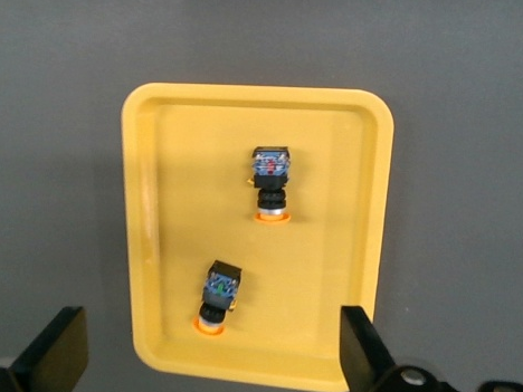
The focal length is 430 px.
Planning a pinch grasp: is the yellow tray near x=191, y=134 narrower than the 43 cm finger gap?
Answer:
yes
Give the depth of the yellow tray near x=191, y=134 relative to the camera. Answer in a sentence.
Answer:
The camera is 46.0 cm from the yellow tray near x=191, y=134.
